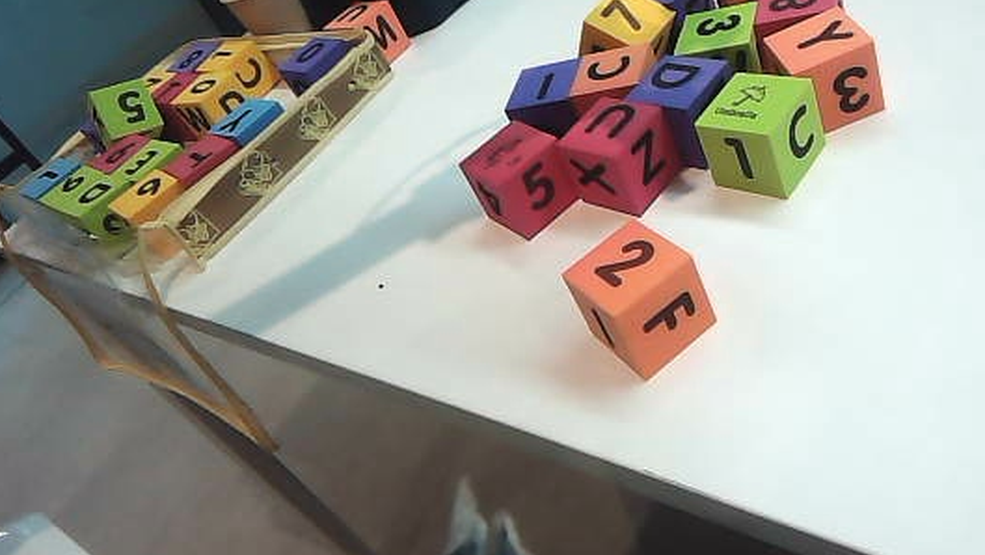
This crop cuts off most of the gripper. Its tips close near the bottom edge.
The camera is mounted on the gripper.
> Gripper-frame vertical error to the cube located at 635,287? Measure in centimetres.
down by 16.6
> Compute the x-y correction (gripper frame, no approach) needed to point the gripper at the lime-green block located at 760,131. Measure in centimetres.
right by 10.9 and down by 12.6
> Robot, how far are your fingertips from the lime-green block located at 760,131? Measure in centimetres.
40.0
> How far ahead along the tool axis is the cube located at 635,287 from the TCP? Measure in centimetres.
27.2
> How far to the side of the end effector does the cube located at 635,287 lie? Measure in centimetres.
right by 3.8
